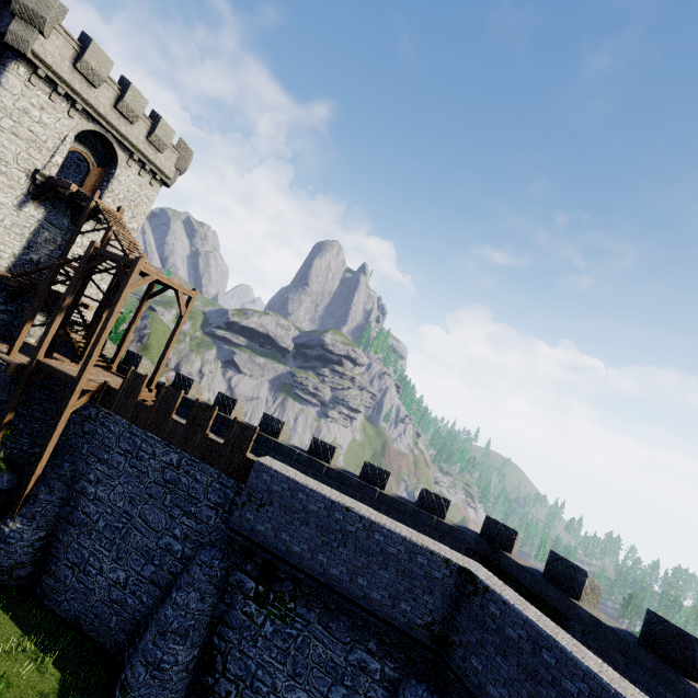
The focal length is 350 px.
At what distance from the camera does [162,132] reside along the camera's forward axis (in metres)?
24.2

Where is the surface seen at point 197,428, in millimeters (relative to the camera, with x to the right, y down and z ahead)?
(-6341, 3366, 14705)

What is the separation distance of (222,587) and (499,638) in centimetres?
958

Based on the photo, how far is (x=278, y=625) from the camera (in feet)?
40.7

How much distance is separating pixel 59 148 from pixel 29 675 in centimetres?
2440

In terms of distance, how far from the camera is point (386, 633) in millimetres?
11219

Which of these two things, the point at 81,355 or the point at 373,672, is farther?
the point at 81,355

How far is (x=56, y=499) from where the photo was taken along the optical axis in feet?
49.9

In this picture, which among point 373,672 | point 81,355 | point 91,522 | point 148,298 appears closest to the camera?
point 373,672

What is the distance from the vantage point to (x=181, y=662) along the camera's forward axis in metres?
11.9

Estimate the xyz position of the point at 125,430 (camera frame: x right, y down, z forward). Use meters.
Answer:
(-9.93, 3.61, 15.58)

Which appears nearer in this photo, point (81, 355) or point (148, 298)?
point (81, 355)

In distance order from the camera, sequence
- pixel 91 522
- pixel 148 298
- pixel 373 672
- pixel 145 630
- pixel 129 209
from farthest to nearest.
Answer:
pixel 129 209 → pixel 148 298 → pixel 91 522 → pixel 145 630 → pixel 373 672

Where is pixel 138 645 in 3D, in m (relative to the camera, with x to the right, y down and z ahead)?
(-7.45, 10.53, 12.41)

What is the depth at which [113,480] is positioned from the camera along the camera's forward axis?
15197 mm

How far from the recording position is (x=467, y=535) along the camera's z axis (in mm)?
14856

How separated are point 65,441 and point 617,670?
22.4m

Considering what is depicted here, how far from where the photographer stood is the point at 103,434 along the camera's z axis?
15.8 meters

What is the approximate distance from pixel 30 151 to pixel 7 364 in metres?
11.9

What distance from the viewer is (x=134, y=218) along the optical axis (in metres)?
25.5

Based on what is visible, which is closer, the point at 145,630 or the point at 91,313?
the point at 145,630

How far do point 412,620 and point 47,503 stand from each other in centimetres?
1555

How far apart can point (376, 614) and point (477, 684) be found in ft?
10.5
